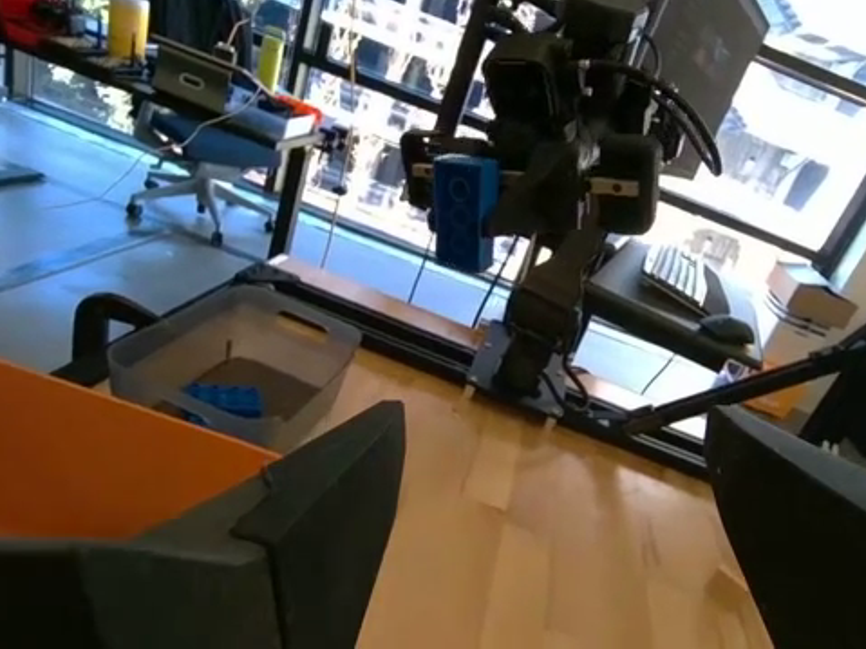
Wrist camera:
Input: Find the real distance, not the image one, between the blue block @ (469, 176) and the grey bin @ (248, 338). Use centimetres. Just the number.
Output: 39.1
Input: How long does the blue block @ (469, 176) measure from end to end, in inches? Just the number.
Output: 2.8
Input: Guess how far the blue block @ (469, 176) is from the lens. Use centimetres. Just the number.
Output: 34.1
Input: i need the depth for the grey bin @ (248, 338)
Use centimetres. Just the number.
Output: 62.2
